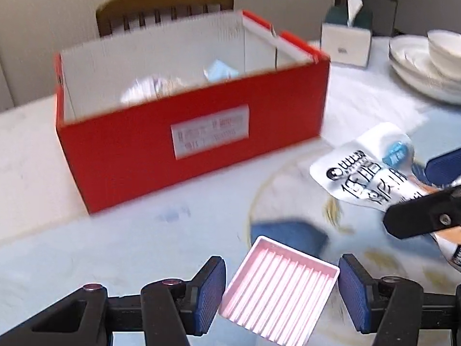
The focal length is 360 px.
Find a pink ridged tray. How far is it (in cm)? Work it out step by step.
Location: (280, 304)
Edge pixels: (257, 335), (298, 250)
Apparent span = √((298 - 257)² + (335 - 250)²) = 94 px
Real span ≈ 4.1 cm
Distance from the camera = focal length · real span / apparent span = 360 · 4.1 / 94 = 15.7 cm
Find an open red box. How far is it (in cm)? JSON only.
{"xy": [190, 126], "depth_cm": 32.7}
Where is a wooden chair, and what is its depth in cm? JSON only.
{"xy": [164, 6], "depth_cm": 103.5}
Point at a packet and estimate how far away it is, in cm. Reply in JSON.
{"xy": [363, 174], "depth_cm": 20.6}
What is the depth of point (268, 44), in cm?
46.0
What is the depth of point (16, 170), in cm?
37.3
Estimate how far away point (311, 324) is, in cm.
14.3
